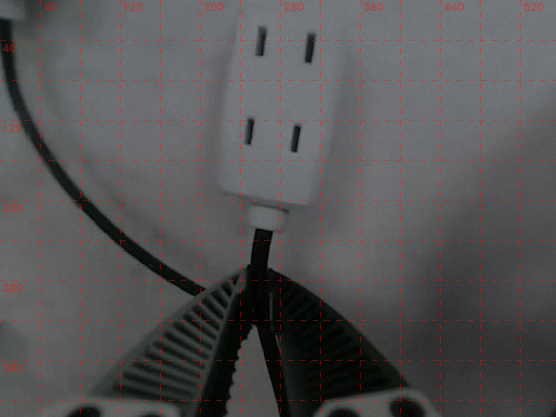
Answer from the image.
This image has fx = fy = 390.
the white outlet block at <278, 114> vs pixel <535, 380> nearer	the white outlet block at <278, 114>
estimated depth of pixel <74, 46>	4.9 inches
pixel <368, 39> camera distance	4.8 inches
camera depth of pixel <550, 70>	4.9 inches
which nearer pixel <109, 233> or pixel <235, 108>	pixel <235, 108>
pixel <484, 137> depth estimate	5.3 inches
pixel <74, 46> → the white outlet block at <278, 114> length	2.8 inches
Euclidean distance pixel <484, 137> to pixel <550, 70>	1.1 inches
